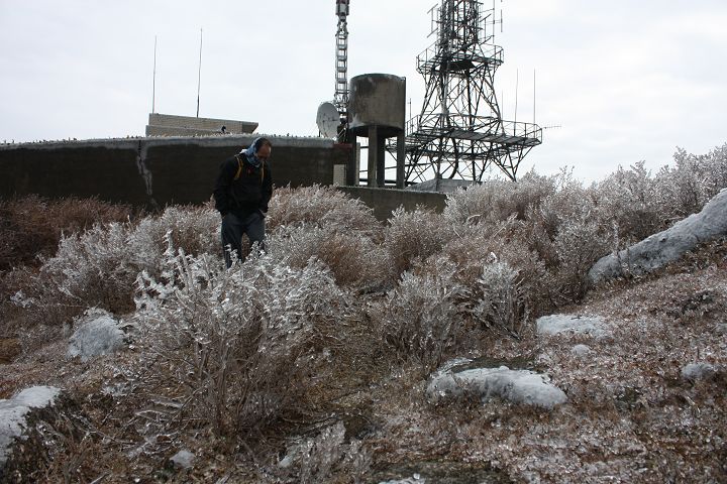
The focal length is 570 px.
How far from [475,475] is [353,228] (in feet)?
21.1

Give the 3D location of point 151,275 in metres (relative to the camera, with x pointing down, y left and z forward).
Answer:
(0.36, 2.27, 6.15)

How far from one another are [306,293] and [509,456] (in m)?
1.84

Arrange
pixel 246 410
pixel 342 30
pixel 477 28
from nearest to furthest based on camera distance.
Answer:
pixel 246 410 < pixel 477 28 < pixel 342 30

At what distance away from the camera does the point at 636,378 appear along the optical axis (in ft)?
9.59

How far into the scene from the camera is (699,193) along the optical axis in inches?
238

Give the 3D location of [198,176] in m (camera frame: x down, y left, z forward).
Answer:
(-1.38, 3.51, 12.15)

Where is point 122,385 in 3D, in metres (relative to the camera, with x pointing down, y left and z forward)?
(0.85, 1.43, 3.38)

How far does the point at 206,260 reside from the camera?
3393 millimetres

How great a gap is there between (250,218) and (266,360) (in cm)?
329

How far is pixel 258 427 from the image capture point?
312cm

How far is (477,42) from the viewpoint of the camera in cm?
3069

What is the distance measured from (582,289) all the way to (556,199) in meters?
2.68

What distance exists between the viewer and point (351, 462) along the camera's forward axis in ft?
8.68

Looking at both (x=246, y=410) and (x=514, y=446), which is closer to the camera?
(x=514, y=446)

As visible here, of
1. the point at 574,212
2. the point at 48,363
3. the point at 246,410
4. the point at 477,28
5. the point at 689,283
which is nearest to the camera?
the point at 246,410

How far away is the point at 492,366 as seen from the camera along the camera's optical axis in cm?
358

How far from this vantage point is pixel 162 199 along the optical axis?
12219 millimetres

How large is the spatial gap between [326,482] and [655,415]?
1.51 m

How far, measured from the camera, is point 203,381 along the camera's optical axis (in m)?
3.02

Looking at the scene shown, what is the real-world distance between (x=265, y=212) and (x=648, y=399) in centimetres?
452

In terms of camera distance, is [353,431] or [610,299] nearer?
[353,431]

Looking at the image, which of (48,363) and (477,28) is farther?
(477,28)
